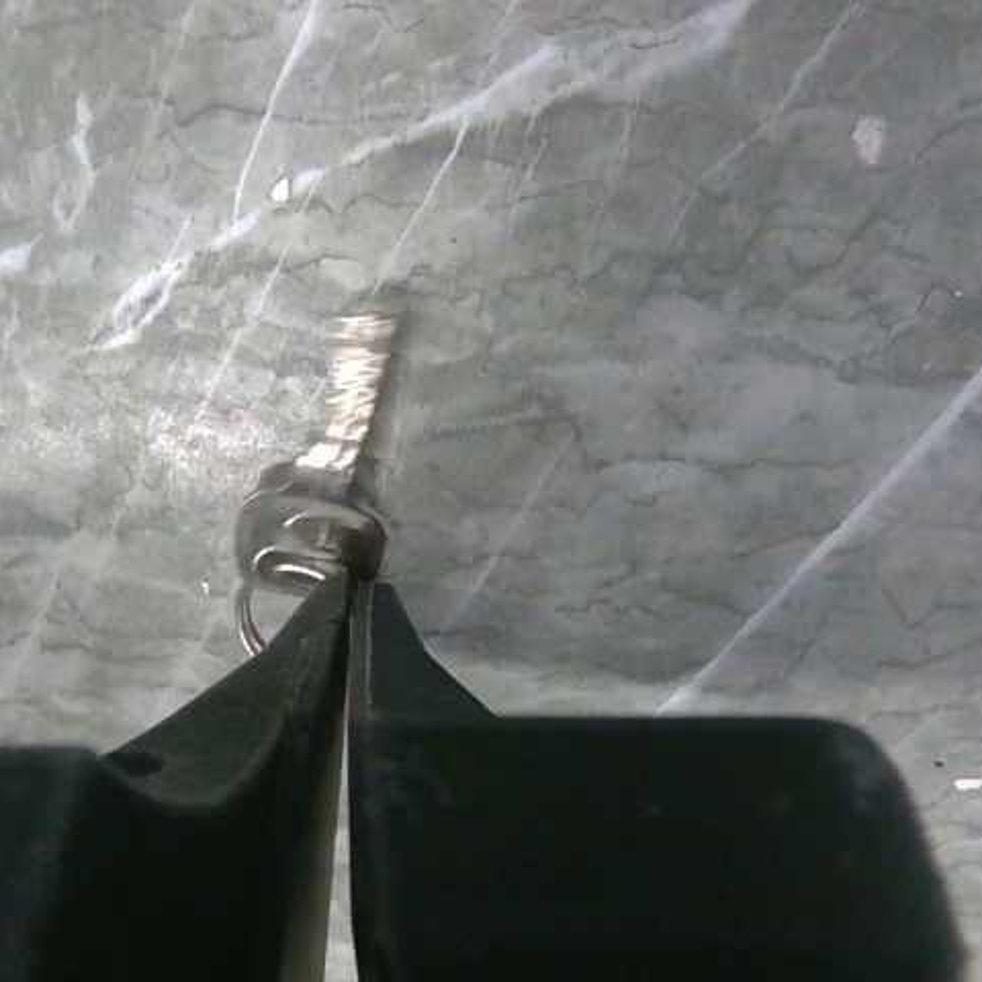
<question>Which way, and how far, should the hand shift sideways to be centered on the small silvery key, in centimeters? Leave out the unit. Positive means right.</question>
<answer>-0.7</answer>
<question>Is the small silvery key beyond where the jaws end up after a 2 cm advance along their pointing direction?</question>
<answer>no</answer>
